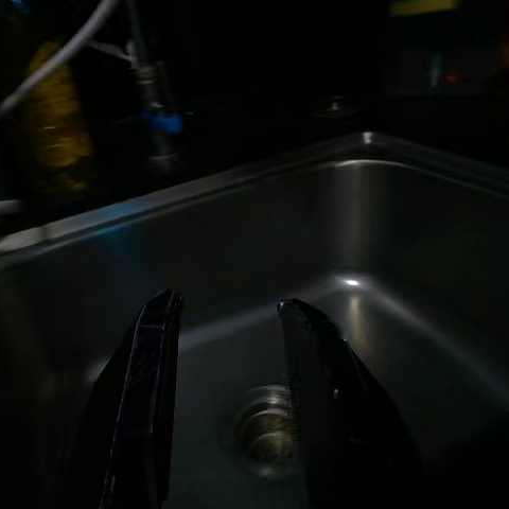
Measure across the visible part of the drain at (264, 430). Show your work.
Physical size ≈ 9.5 cm
Edges: (258, 388), (271, 475)
Size in the image = sqrt((271 - 258)^2 + (475 - 388)^2) = 88 px
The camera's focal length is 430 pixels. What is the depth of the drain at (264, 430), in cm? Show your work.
Depth = focal length * physical size / size in the image = 430 * 9.5 / 88 = 46.4 cm
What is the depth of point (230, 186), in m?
0.489
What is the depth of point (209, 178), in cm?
49.1
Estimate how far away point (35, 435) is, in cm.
43.0
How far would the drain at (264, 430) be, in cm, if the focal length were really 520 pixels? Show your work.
Depth = focal length * physical size / size in the image = 520 * 9.5 / 88 = 56.1 cm
